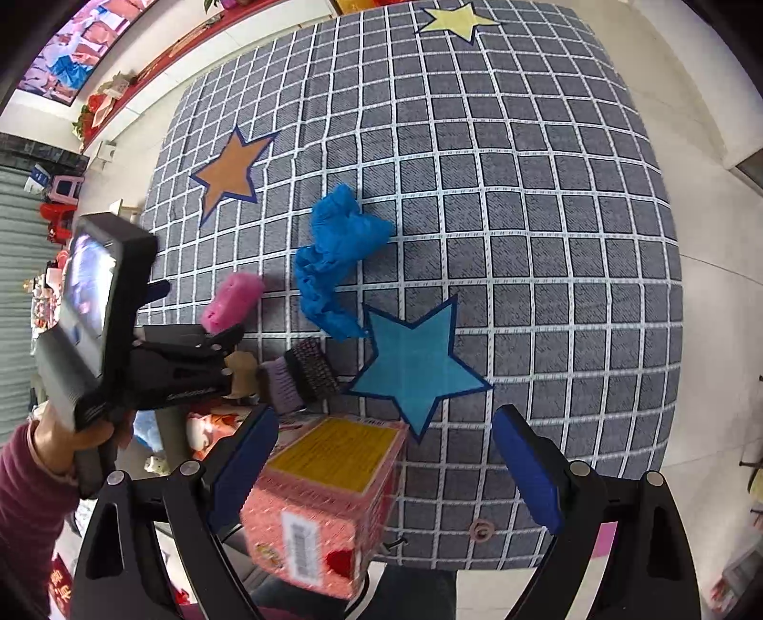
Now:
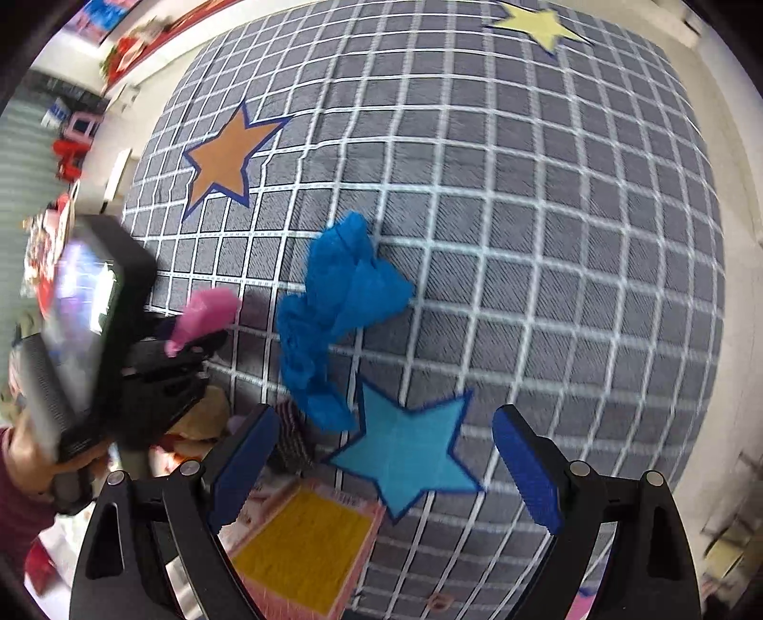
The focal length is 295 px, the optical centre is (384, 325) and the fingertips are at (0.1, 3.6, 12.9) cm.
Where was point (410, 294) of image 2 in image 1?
[393, 233]
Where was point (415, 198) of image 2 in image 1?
[383, 168]
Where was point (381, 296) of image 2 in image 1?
[370, 231]
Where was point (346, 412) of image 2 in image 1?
[358, 326]
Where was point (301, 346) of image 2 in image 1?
[315, 284]
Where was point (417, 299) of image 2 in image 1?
[398, 237]
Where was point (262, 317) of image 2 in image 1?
[280, 280]
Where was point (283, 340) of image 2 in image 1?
[300, 287]
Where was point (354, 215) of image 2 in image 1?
[341, 186]
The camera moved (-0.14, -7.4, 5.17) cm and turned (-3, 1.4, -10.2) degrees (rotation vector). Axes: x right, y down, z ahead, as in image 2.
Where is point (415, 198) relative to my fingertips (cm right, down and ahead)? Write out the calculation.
Same point in image 1: (383, 168)
Lens distortion: too large to triangulate
Estimated depth ≈ 20.2 cm
Right of the camera ≈ 2.3 cm
Down from the camera ≈ -9.4 cm
Offset = (right, down, depth) − fingertips = (2.3, -9.4, 20.2) − (0.1, 3.6, 12.9) = (2.2, -13.0, 7.3) cm
Would closing now pinch that exact spot? no
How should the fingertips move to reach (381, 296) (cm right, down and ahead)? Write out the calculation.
Same point in image 1: (370, 231)
Lens distortion: small
With the camera's turn undone = (370, 231) rotated by (3, -1.4, 10.2) degrees = (381, 212)
Parallax in y = 212 − 296 = -84 px
Pixels from centre = 212 − 325 = -113 px
Depth = (focal length × move down − pixels from centre × move ahead) / parallax = (295 × (-7.4) − (-113) × 5.17) / (-84) = (-2183 − (-584.21)) / (-84) = -1598.79 / (-84) = 19.0 cm
Right of the camera = (x − centre x) × depth / focal length = (381 − 384) × 19.0 / 295 = -0.2 cm
Down from the camera = (y − centre y) × depth / focal length = (296 − 325) × 19.0 / 295 = -1.9 cm
Offset = (right, down, depth) − fingertips = (-0.2, -1.9, 19.0) − (0.1, 3.6, 12.9) = (-0.3, -5.5, 6.1) cm
Would closing now pinch that exact spot? no
